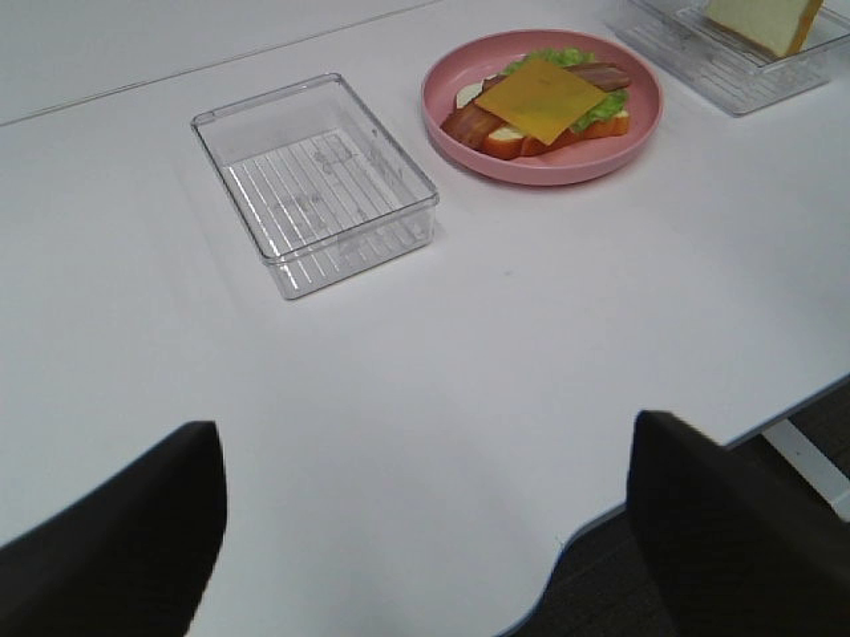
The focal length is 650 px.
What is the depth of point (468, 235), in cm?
50.6
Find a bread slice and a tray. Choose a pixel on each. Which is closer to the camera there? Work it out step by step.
Bread slice: at (777, 25), depth ~ 62.7 cm
Tray: at (332, 199), depth ~ 53.8 cm
Comparison: 53.8 < 62.7
Closer: tray
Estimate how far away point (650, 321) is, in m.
0.445
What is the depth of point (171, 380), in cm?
42.9
